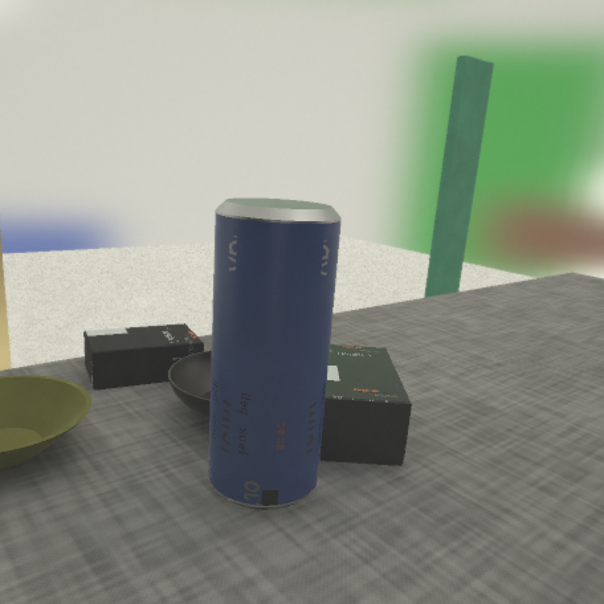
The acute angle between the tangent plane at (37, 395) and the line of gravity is 48 deg.
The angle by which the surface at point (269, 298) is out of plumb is 0 deg.
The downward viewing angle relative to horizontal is 15 deg.
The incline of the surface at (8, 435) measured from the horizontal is 0 deg.
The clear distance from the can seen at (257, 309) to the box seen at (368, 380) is 7 mm.
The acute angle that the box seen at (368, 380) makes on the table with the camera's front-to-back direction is 2 deg.
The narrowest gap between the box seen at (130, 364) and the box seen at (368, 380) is 77 mm.
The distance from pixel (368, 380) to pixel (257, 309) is 110 mm.
